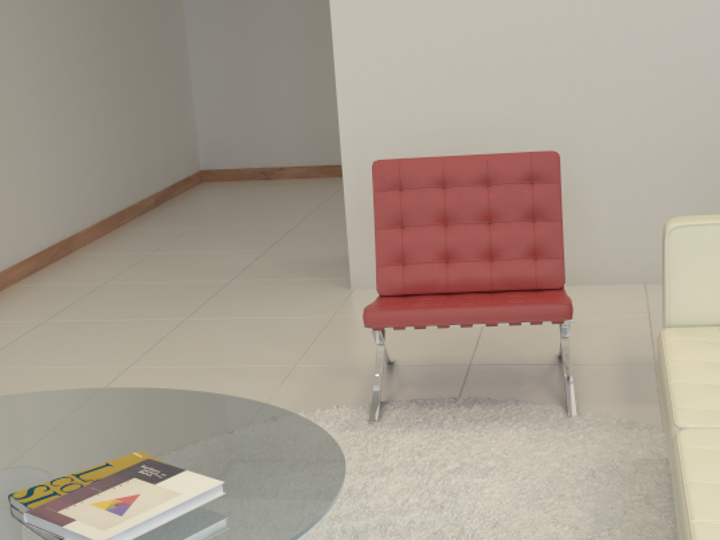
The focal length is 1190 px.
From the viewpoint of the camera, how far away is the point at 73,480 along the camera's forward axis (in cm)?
265

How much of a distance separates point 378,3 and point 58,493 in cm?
344

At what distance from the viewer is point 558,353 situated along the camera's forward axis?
14.9 feet

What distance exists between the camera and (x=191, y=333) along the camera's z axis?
528 centimetres

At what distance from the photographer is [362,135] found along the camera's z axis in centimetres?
564

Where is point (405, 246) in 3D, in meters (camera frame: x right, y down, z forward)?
(0.17, -0.09, 4.38)

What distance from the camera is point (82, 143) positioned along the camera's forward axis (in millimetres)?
7378

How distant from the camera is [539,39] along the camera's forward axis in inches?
211

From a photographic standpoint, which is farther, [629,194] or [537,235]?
[629,194]

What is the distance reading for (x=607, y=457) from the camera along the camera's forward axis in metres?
3.61

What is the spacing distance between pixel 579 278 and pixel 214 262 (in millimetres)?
2124

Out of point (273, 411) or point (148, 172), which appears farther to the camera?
point (148, 172)

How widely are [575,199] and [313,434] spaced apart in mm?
2950

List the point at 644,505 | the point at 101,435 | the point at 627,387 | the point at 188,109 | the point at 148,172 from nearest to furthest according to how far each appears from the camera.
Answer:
the point at 101,435 → the point at 644,505 → the point at 627,387 → the point at 148,172 → the point at 188,109

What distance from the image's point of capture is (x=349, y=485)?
139 inches

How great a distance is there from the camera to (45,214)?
6.87 metres

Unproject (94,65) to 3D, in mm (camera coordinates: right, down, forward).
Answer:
(-1675, -1294, 7581)

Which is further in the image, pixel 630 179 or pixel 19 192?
pixel 19 192

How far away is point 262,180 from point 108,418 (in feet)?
20.8

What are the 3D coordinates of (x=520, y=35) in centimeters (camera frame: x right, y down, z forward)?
(73, -106, 538)

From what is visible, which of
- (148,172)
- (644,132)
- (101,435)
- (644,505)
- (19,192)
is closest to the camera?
(101,435)

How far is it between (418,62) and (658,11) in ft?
3.60

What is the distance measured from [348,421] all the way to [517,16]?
2.24m
